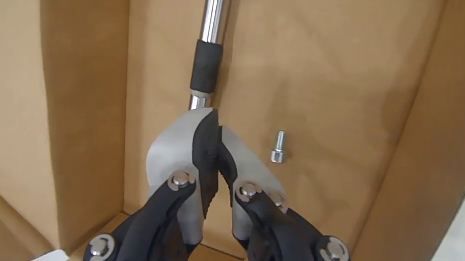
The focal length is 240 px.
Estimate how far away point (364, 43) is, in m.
0.134
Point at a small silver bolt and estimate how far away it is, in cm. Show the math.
Position in the image: (278, 151)
Edges: (277, 162), (278, 132)
Span in the image = √((278 - 277)² + (162 - 132)²) = 30 px
Physical span ≈ 2.1 cm
Depth = focal length · physical span / span in the image = 240 · 2.1 / 30 = 16.8 cm
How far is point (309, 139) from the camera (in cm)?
15.8
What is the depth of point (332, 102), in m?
0.147
